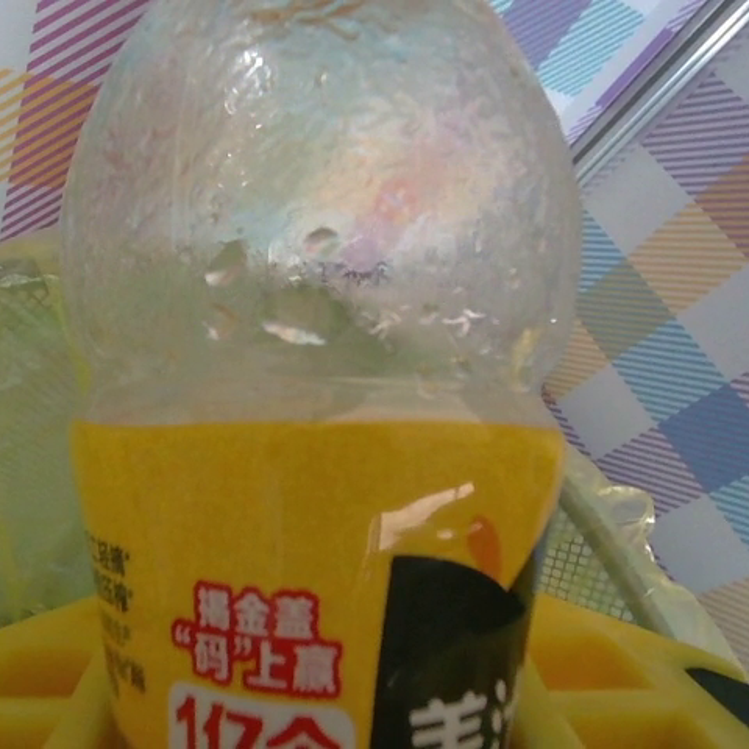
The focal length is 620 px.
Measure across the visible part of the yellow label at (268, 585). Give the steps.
Physical size ≈ 4.0 cm
Edge pixels: (97, 585), (531, 585)
Size in pixels = 531 − 97 = 434 px
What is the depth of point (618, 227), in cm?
70.5
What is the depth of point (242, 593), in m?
0.05
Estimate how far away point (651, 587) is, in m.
0.19
